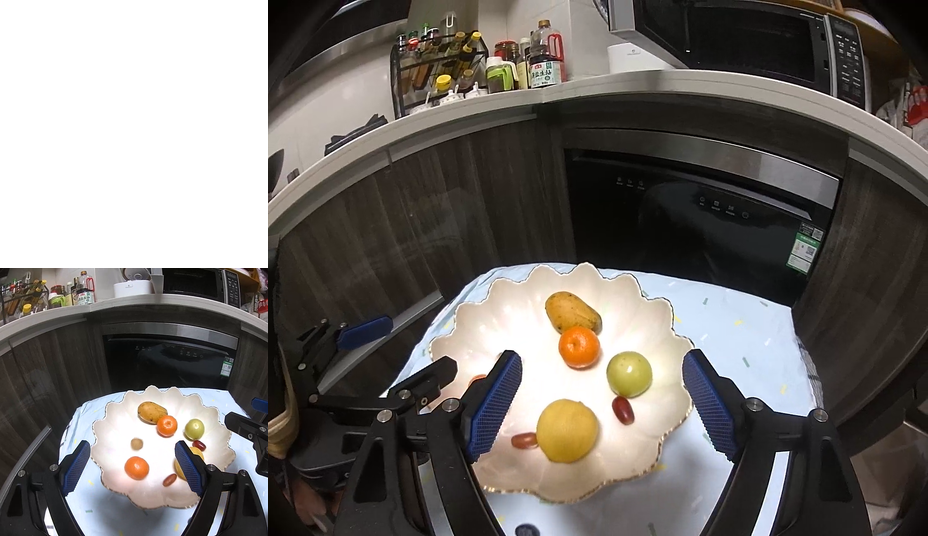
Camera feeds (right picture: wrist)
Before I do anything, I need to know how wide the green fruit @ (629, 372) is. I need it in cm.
4.6 cm.
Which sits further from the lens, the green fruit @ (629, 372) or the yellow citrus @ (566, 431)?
The green fruit.
